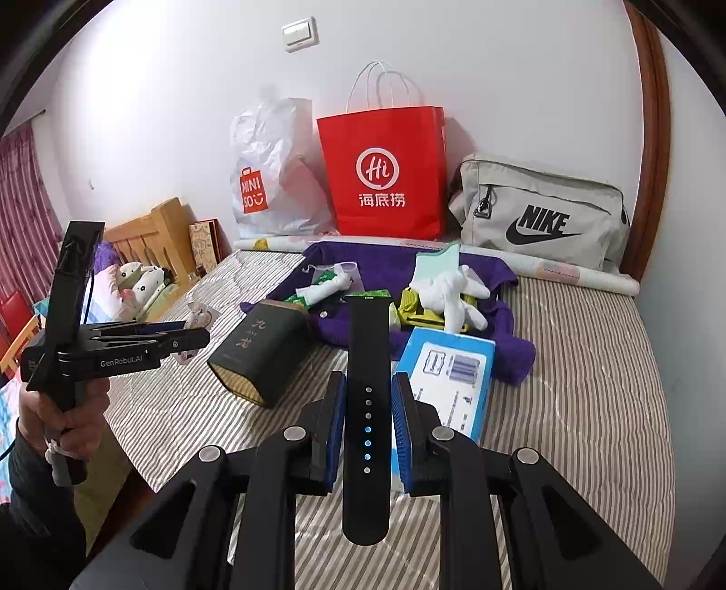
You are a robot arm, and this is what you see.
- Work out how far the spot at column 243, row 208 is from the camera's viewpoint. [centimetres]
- About 58.1 cm.
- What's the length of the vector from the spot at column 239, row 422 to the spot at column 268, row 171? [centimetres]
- ~47.3 cm
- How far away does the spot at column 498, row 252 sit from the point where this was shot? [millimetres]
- I'd say 438 mm.
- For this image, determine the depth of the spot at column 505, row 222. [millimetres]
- It's roughly 431 mm from the lens.
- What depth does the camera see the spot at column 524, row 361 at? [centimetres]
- 26.7 cm.
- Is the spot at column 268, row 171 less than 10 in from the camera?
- No.
